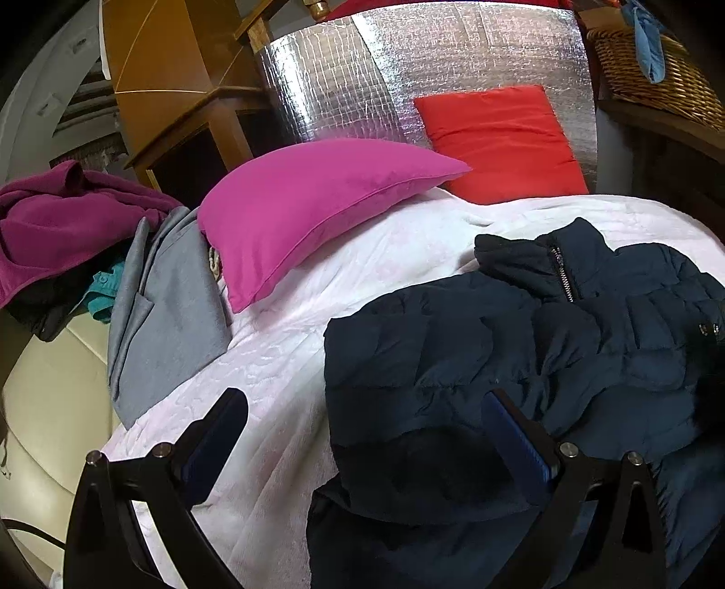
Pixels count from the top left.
Q1. Give me the range from the camera to the point at 421,82.
A1. 58.4 cm

Q2. I wonder if the point at 403,543 is further away from the camera than the point at 350,255. (Y/N)
A2. N

Q3. camera to the point at 287,243 distance pls
A3. 31.1 cm

Q4. The point at 495,298 is how far from the camera?
A4. 26.4 cm

Q5. Which one is more distant from the lens: the point at 381,307 or the point at 399,404?
A5. the point at 381,307

